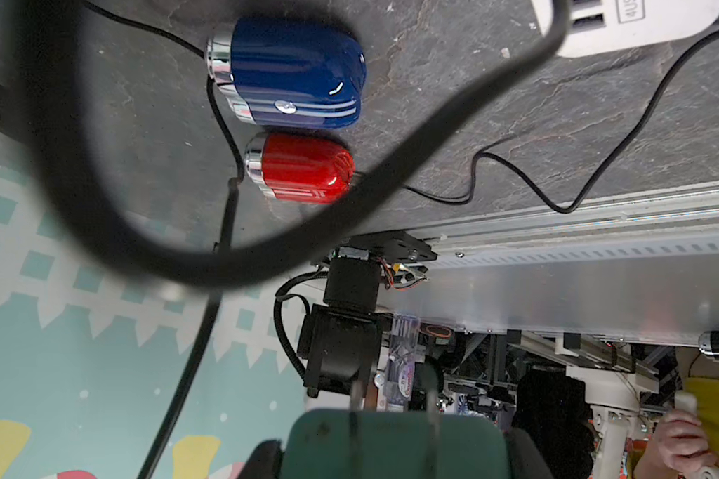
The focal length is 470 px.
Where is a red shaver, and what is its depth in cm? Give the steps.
Pixel: (303, 164)
Edge pixels: (245, 164), (354, 171)
Size in pixels = sqrt((354 - 245)^2 + (171 - 164)^2) = 109 px
True size ≈ 7.3 cm
Depth = focal length * true size / size in pixels = 470 * 7.3 / 109 = 31.5 cm
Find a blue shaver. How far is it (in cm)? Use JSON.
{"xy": [293, 69], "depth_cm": 20.9}
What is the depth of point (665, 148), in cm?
26.0
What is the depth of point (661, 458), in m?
0.822
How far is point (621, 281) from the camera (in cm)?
50.1
